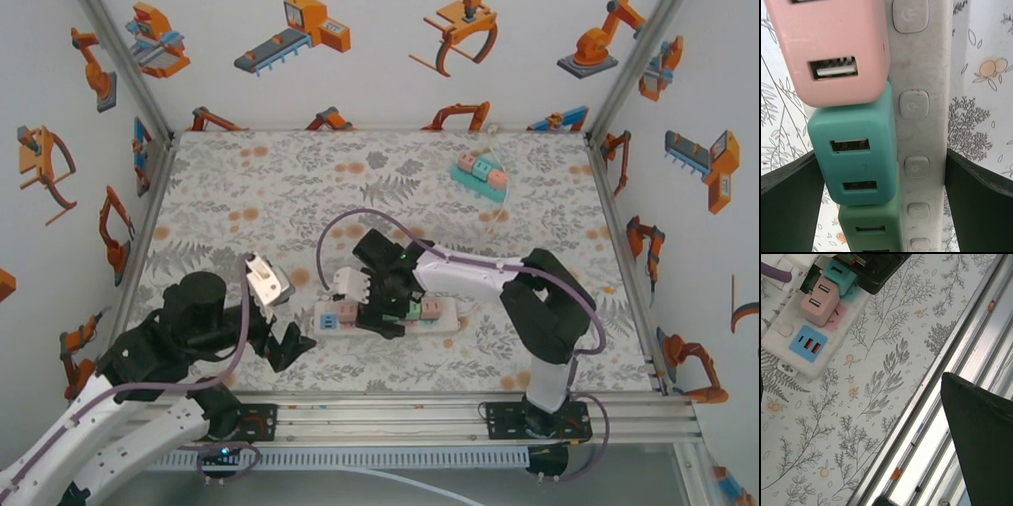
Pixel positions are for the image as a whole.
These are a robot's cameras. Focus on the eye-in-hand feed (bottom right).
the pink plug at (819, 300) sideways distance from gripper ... 3.2 cm to the left
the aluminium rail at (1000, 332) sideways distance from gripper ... 19.4 cm to the right
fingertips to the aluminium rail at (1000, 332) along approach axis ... 17.0 cm
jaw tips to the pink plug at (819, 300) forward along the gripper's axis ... 14.2 cm
